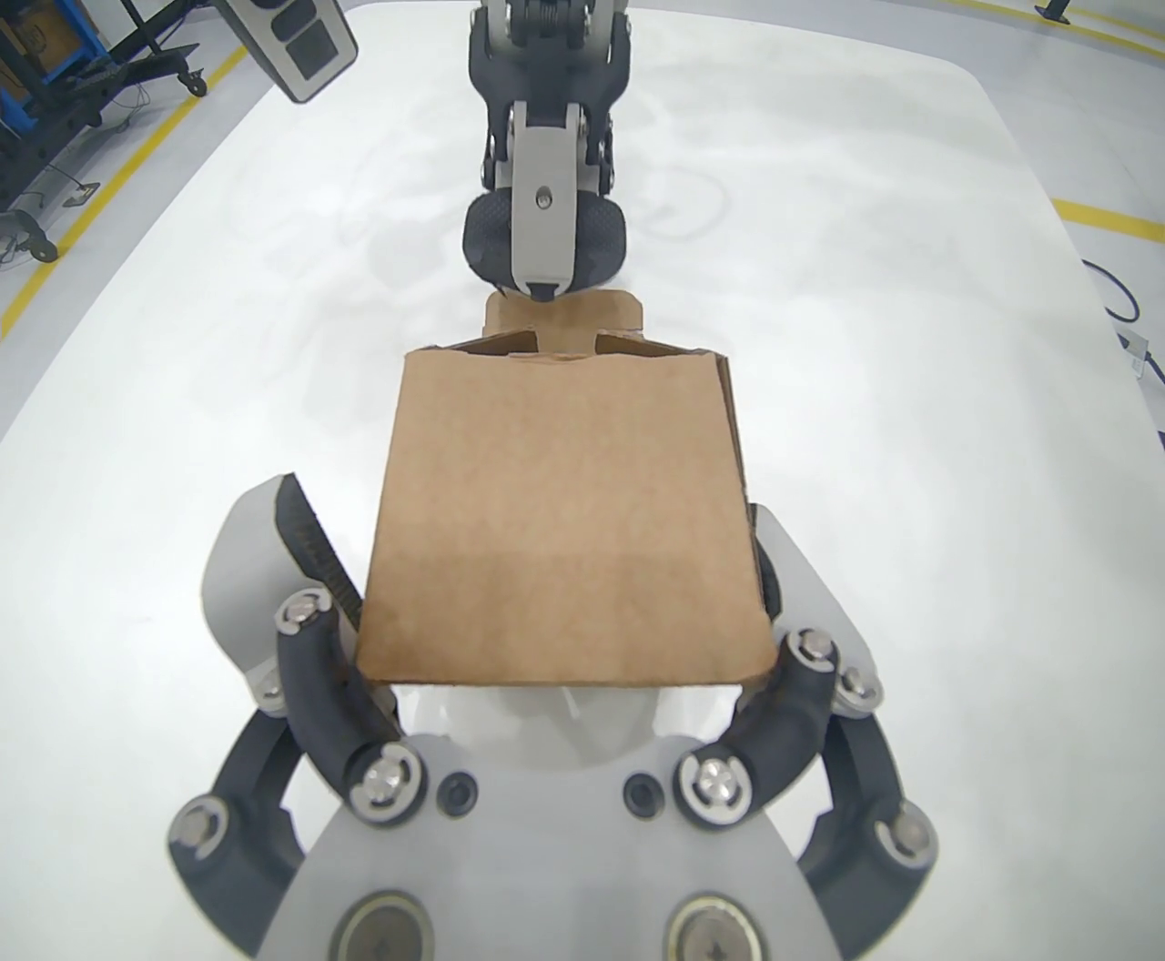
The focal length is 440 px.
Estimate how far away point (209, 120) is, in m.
1.514
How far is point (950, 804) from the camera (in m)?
0.134
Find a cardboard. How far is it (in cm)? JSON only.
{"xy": [564, 529], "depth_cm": 9.1}
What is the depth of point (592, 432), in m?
0.099
